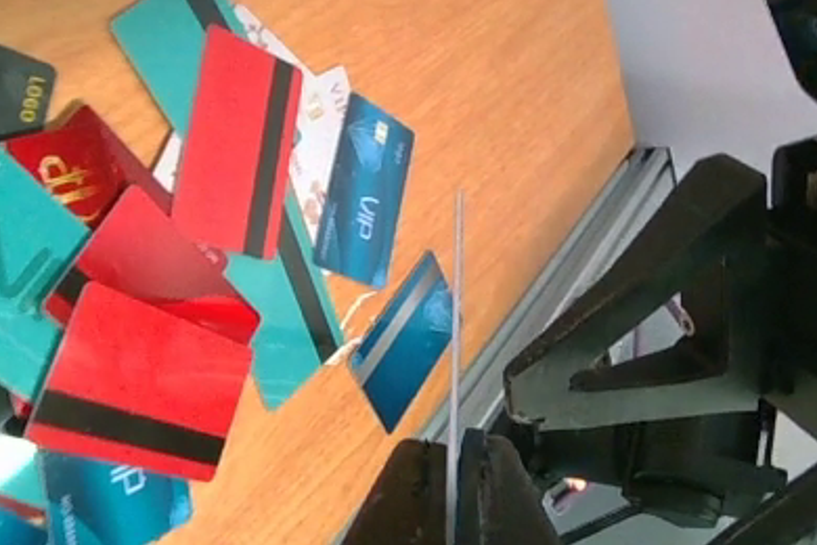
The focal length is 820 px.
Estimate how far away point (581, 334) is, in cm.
18.2
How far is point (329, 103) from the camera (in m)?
0.38
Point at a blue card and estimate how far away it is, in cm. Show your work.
Pixel: (357, 233)
Edges: (348, 275), (381, 110)
Size in pixels = √((381 - 348)² + (275 - 110)²) = 168 px
True size ≈ 8.4 cm
Depth = focal length × true size / size in pixels = 820 × 8.4 / 168 = 41.0 cm
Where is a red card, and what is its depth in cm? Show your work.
Pixel: (231, 185)
Edges: (220, 247), (252, 44)
Size in pixels = √((252 - 220)² + (247 - 44)²) = 206 px
True size ≈ 8.4 cm
Depth = focal length × true size / size in pixels = 820 × 8.4 / 206 = 33.4 cm
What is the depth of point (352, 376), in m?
0.39
